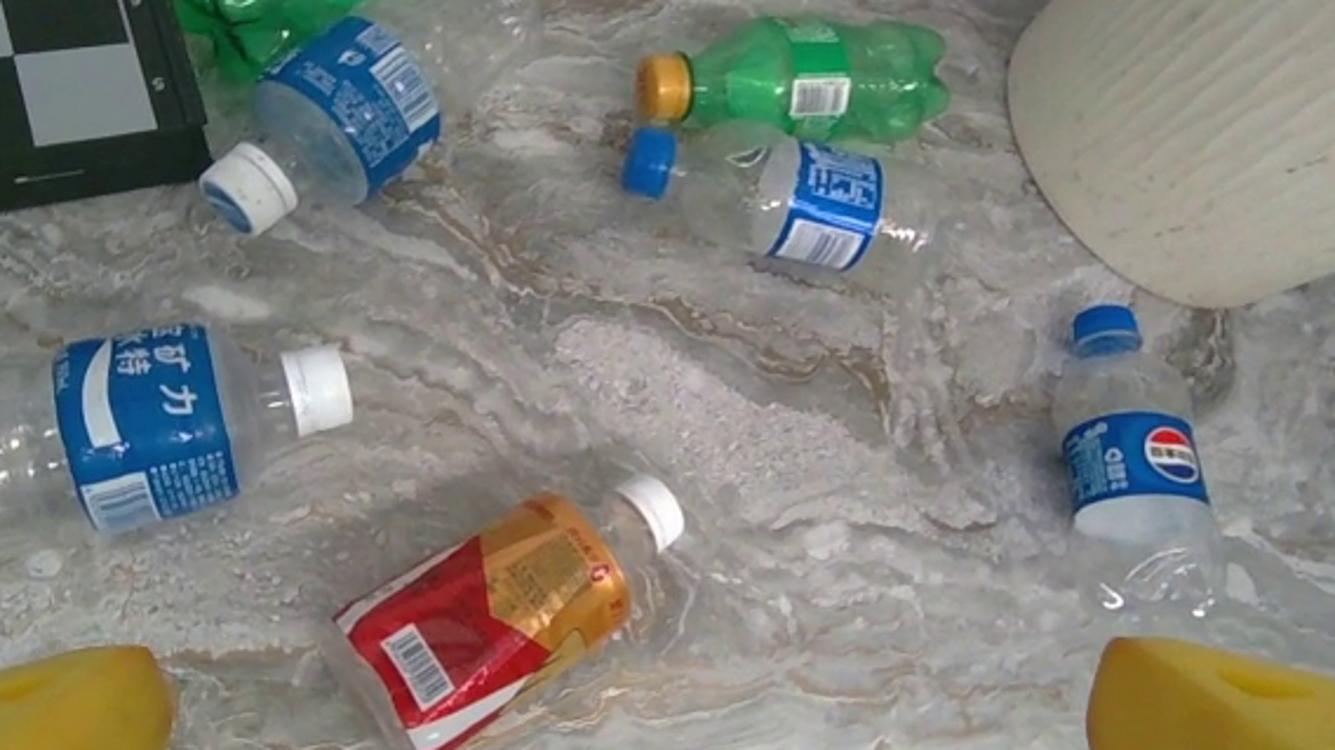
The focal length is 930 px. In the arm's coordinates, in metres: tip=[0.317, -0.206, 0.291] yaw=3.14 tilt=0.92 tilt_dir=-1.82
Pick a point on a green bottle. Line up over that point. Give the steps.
Green bottle: pixel (821, 78)
Going straight down, the gripper lands at: (402, 748)
Gap right in the picture ≈ 0.164 m
Gap up in the picture ≈ 0.290 m
Picture right, in the arm's axes = (cos(yaw), sin(yaw)) = (cos(3.14), sin(3.14)) = (-1.000, 0.002)
Picture up, in the arm's axes = (-sin(yaw), cos(yaw)) = (-0.002, -1.000)
Move = gap right × picture right + gap up × picture up = 0.164 × (-1.000, 0.002) + 0.290 × (-0.002, -1.000) = (-0.165, -0.290) m
Target = tip + move = (0.317, -0.206) + (-0.165, -0.290) = (0.152, -0.496) m
Distance to move = √((-0.165)² + (-0.290)²) = 0.334 m
Lined up to begin with (within 0.02 m)? 0.334 ≥ 0.02, so no
